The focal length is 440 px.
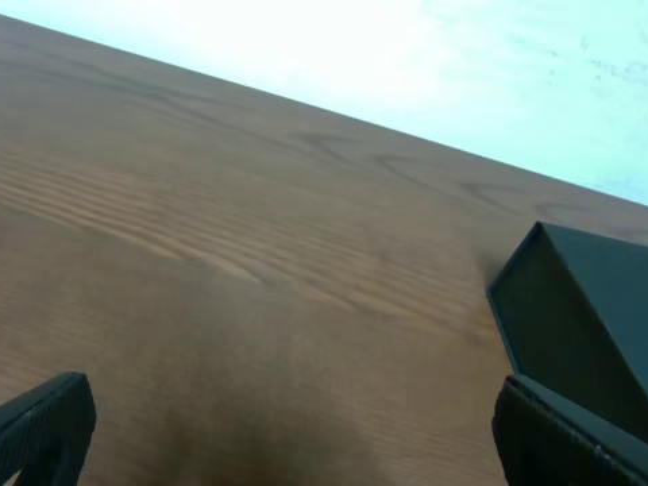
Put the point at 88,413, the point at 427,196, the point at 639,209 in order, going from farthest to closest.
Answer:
the point at 639,209 → the point at 427,196 → the point at 88,413

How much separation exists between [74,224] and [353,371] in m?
0.229

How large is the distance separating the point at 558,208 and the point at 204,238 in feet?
1.457

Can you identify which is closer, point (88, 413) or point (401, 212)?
point (88, 413)

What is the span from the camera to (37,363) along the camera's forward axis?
0.755ft

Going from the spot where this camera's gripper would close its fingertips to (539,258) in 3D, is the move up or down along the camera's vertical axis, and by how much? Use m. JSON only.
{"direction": "up", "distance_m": 0.022}

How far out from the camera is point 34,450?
73 mm

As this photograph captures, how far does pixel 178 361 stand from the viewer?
0.845 ft

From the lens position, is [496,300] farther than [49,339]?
Yes

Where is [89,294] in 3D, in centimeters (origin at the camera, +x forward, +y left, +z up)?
(27.3, 15.2, -3.4)

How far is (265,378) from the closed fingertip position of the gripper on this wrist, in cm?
18.1

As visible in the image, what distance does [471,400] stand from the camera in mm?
301

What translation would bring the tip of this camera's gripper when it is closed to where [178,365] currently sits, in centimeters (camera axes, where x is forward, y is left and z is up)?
(16.1, 7.9, -3.9)

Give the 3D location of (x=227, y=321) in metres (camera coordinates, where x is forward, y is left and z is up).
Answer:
(0.289, 0.065, -0.053)

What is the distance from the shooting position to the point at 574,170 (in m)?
0.648

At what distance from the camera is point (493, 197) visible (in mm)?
536

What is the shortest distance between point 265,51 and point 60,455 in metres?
0.579

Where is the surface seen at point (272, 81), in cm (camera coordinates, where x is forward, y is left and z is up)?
(59.9, 7.2, 22.2)

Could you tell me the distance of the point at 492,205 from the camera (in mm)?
520

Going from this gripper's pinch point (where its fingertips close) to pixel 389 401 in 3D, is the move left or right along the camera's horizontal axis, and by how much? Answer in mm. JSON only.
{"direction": "right", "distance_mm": 49}

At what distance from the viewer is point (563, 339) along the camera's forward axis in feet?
0.963

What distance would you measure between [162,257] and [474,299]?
0.258 metres

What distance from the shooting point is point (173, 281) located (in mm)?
301

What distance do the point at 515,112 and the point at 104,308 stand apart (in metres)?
0.564

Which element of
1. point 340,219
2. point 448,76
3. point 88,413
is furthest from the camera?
point 448,76

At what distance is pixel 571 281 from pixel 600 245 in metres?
0.063

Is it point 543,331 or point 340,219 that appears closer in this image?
point 543,331
